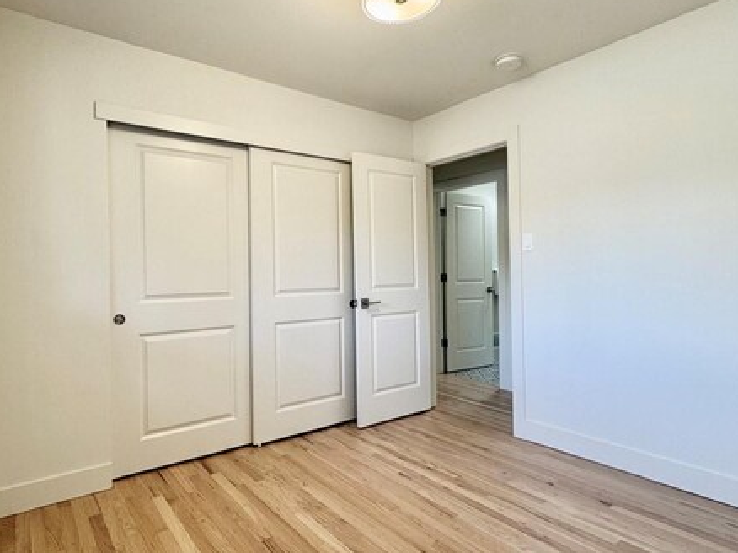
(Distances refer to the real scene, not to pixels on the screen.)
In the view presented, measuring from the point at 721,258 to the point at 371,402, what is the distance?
2099 mm

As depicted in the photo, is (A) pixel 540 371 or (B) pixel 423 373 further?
(B) pixel 423 373

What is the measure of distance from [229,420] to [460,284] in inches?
130

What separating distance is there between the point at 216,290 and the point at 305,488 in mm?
1211

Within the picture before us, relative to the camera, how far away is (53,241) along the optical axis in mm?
1872

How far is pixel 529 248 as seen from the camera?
2941 millimetres

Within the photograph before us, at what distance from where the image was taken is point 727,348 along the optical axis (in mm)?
2249

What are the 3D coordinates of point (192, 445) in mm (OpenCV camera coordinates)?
(-1045, 992, 2385)

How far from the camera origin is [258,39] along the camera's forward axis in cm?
222

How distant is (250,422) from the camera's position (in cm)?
265

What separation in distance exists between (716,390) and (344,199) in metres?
2.30

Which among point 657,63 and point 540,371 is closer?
point 657,63

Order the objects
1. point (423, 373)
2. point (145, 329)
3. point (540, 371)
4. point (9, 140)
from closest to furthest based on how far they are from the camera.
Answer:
point (9, 140) < point (145, 329) < point (540, 371) < point (423, 373)

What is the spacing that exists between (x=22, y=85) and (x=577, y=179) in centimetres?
300

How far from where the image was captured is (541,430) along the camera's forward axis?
2.88 meters

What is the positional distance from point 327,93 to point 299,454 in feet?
7.86

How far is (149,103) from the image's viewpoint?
7.22 feet

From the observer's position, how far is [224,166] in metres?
2.53

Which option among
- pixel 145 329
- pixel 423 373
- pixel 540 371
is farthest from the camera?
pixel 423 373

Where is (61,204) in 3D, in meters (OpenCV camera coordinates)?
(-1.51, -0.35, 1.90)

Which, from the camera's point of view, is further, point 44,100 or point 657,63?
point 657,63

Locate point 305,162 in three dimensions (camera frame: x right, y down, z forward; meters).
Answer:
(-0.46, -0.79, 2.92)

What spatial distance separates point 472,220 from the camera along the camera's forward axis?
17.5 feet
